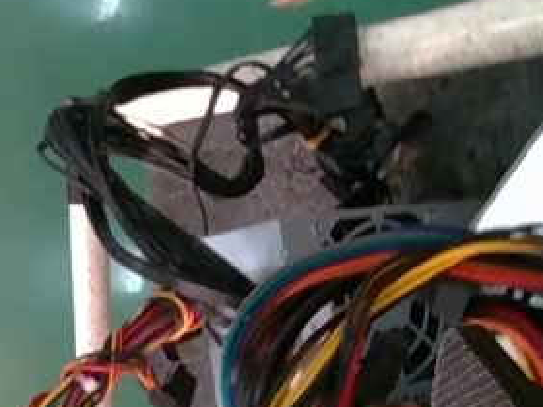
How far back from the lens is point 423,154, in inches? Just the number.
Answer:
19.3
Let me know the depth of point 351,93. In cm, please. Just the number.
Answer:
41.3
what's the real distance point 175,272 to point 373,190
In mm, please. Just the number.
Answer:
158
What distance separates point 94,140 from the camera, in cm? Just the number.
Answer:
37.1
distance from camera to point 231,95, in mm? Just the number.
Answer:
474
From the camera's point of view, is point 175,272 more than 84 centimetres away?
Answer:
No
